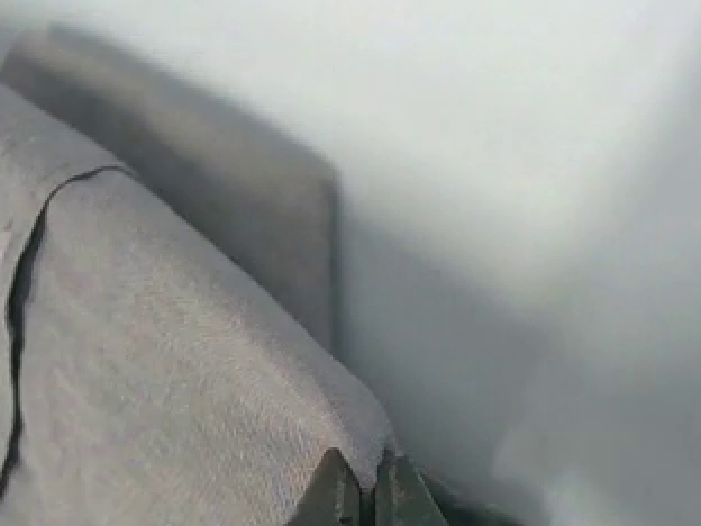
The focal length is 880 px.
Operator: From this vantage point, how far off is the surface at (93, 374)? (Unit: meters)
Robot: That's 0.22 meters.
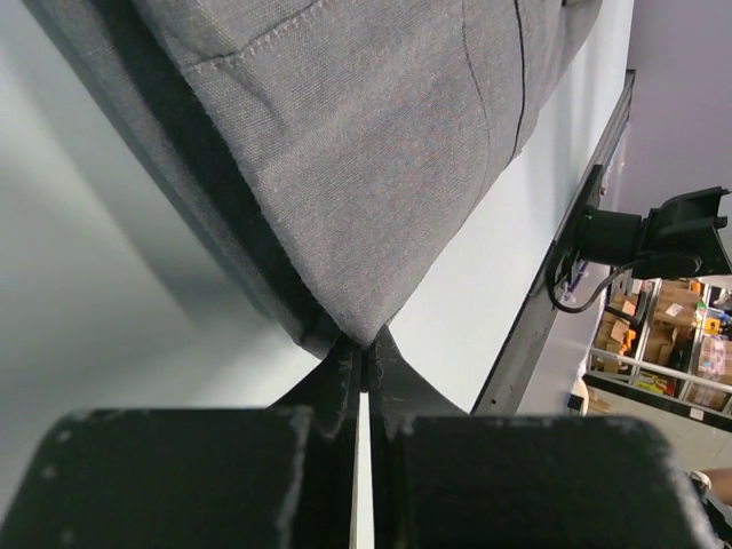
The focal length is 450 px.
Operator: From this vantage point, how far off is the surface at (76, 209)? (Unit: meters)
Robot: That's 0.09 meters.
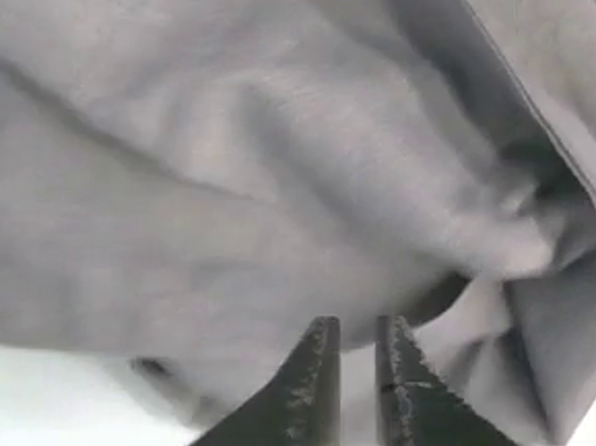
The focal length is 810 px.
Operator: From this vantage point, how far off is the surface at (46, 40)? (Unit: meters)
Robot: That's 0.21 meters.
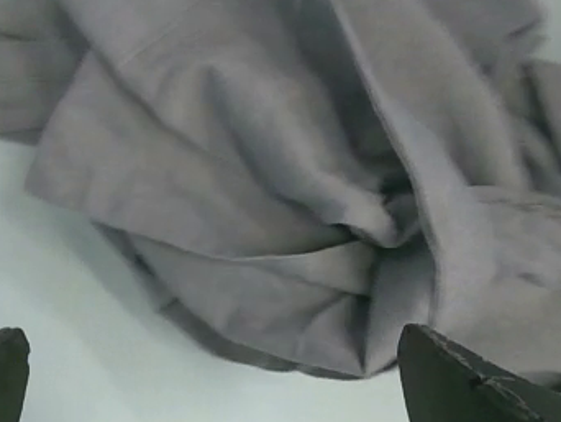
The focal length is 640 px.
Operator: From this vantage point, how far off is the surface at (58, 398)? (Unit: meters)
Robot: That's 0.31 meters.
